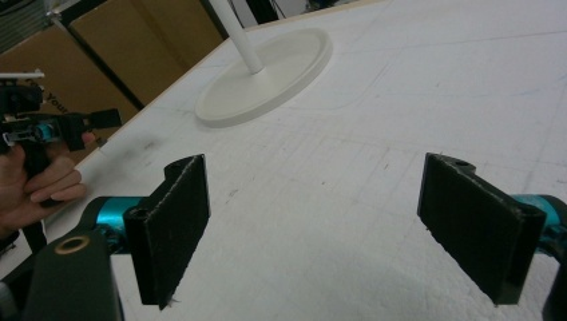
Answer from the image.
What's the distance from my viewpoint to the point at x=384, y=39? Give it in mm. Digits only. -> 321
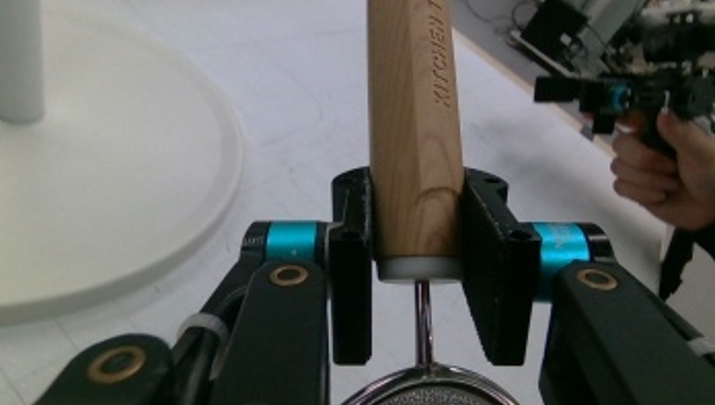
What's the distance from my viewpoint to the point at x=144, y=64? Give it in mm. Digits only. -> 271
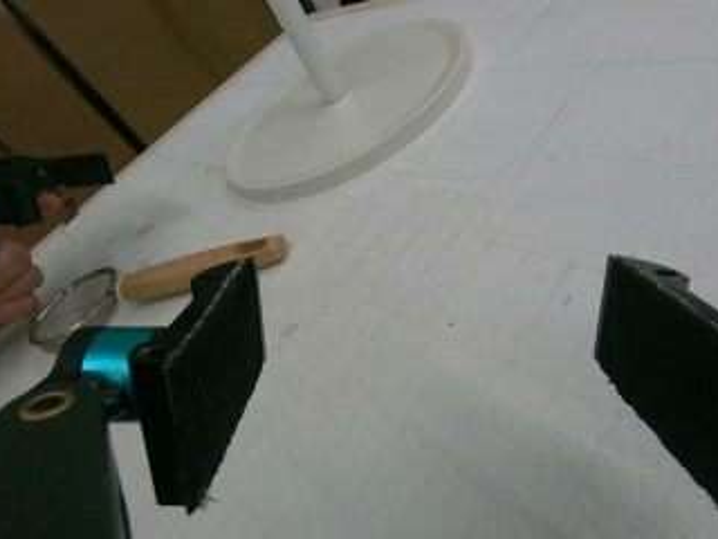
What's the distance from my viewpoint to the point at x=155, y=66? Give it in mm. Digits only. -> 1757
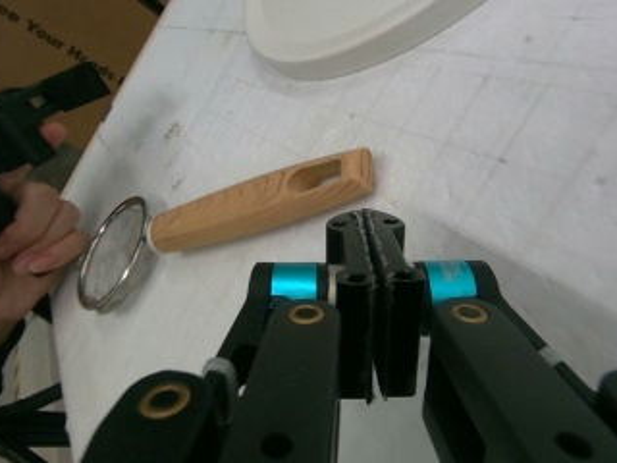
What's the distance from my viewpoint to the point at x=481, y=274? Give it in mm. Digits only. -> 75
